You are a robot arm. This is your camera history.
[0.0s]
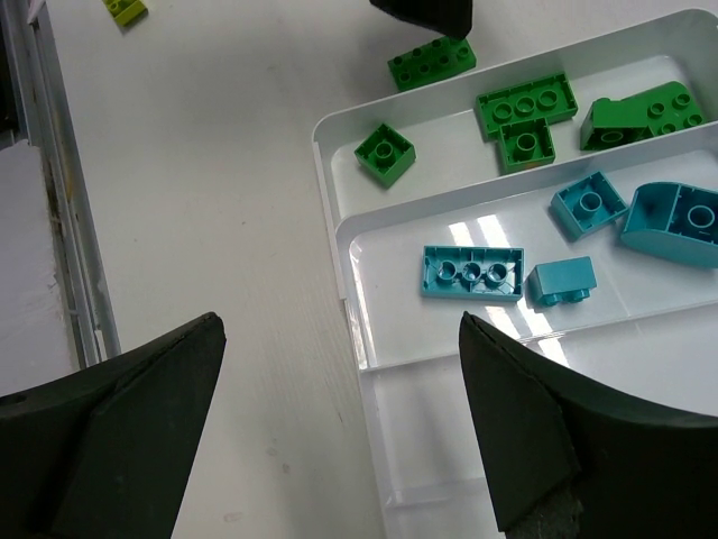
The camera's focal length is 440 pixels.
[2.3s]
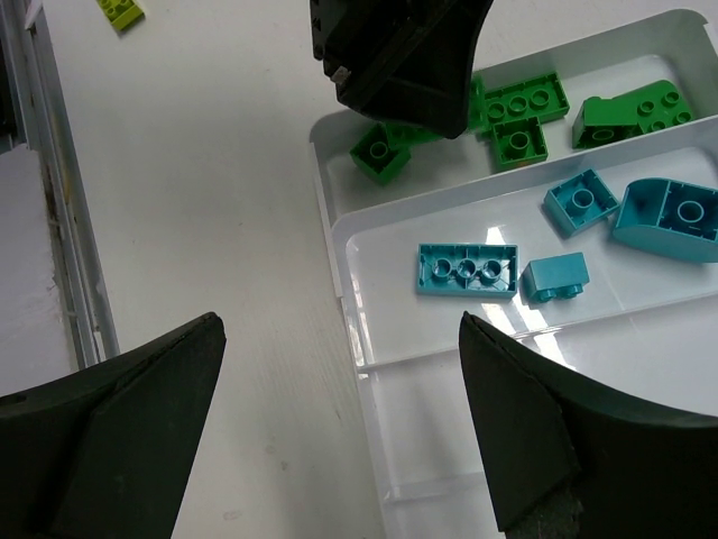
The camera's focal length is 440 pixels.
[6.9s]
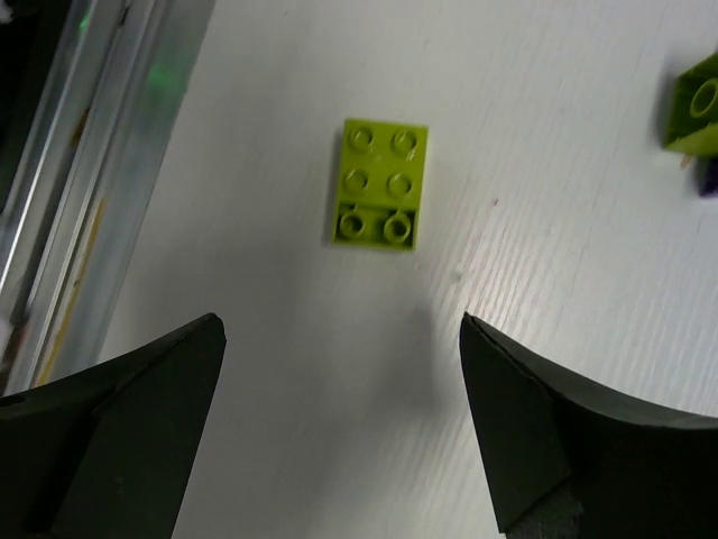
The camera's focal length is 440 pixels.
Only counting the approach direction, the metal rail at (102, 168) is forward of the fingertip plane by 7.1 cm.
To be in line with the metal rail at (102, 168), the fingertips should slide 10.4 cm left.
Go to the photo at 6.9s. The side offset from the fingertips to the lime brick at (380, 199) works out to 1.4 cm right.
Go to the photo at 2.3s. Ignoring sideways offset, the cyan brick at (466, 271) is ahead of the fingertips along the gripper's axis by 11.1 cm.
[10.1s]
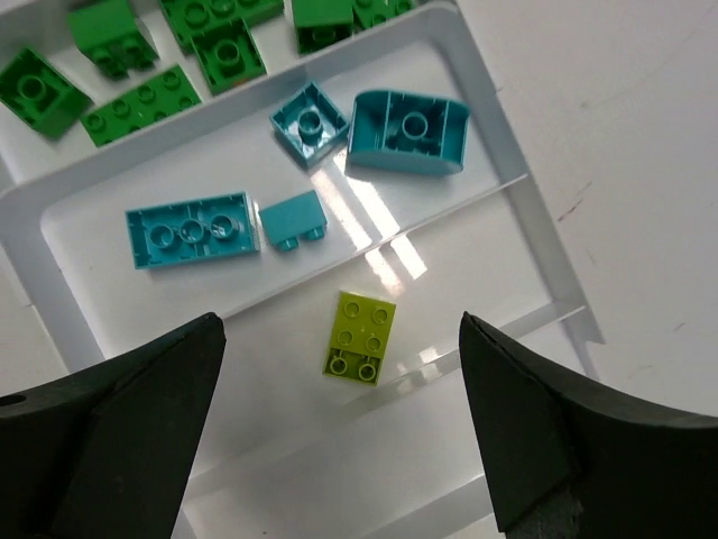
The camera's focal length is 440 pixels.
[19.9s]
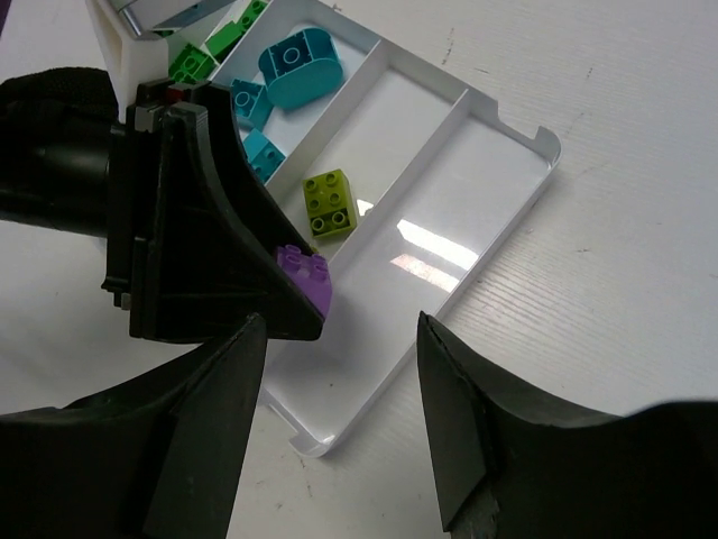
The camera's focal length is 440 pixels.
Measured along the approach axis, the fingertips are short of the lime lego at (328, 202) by 16.6 cm.
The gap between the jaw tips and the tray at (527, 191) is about 21.4 cm.
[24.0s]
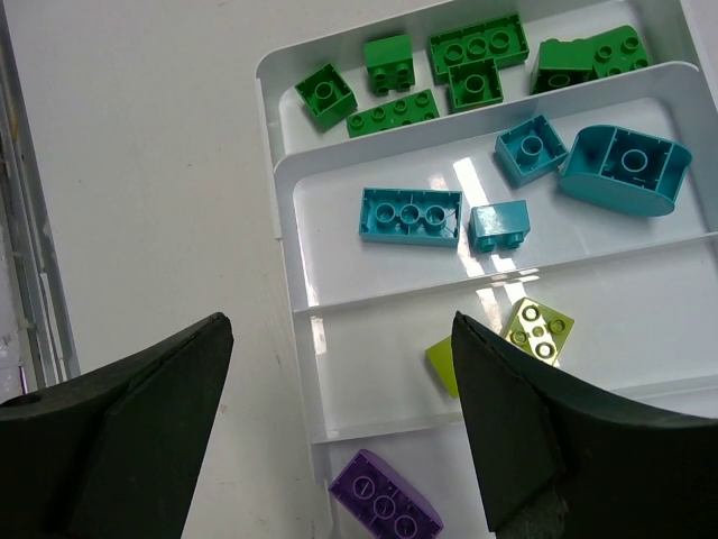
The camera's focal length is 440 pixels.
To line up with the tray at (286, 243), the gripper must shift left.
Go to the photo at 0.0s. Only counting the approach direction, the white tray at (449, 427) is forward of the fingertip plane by 2.4 cm.
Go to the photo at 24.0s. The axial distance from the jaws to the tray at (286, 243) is 11.8 cm.
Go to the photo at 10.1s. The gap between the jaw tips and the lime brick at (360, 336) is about 9.7 cm.
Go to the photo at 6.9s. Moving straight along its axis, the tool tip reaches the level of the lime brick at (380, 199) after 4.5 cm.
